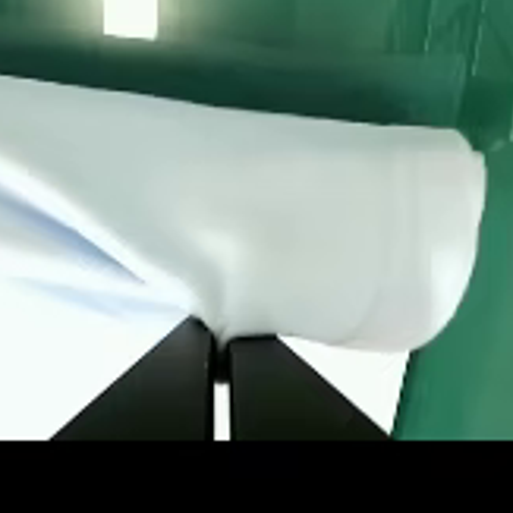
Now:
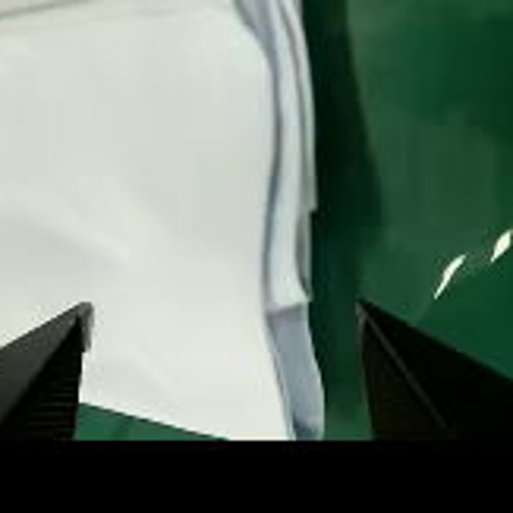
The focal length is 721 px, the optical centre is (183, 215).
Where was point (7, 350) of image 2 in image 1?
on the gripper
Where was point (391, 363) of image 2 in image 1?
on the gripper
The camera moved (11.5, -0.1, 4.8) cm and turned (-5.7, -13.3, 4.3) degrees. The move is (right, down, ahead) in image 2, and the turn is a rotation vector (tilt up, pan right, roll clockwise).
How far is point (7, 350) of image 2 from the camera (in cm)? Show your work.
Same point in image 1: it moves with the camera, so can't triangulate
Estimated depth ~ 14.0 cm
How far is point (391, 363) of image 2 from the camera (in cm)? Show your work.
Same point in image 1: it moves with the camera, so can't triangulate
Estimated depth ~ 13.8 cm
